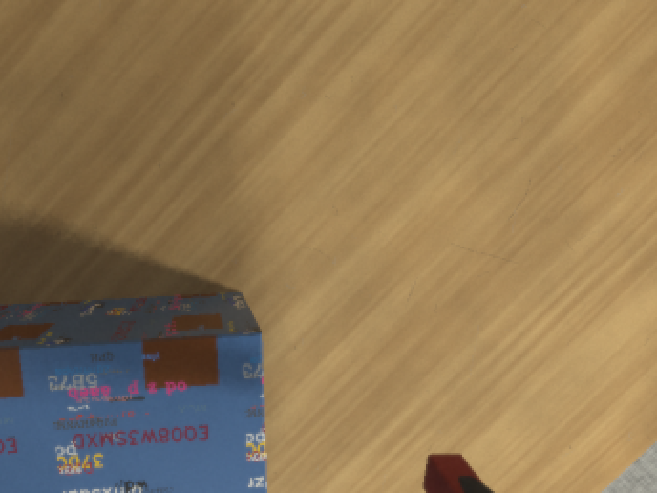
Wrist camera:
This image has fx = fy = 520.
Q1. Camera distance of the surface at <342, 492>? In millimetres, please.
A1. 248 millimetres.

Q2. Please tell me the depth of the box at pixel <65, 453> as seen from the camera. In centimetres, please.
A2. 14.2 centimetres.

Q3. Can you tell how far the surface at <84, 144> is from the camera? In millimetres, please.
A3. 207 millimetres.

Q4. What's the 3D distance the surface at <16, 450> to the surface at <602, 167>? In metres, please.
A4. 0.267 metres.

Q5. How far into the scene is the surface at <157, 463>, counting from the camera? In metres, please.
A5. 0.150 metres.

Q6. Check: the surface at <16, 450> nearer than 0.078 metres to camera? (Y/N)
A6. N.

